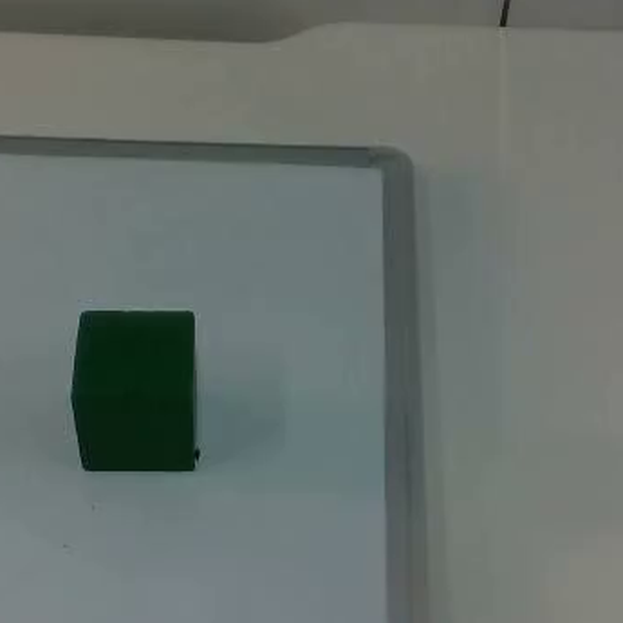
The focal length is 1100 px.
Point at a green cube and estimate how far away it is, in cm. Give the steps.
Pixel: (132, 394)
Opposite edges: (133, 311), (133, 470)
Span in the image = 470 - 311 = 159 px
Real span: about 6.7 cm
Depth = focal length * real span / span in the image = 1100 * 6.7 / 159 = 46.4 cm
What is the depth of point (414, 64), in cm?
66.9
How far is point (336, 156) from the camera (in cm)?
60.7
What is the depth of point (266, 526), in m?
0.450
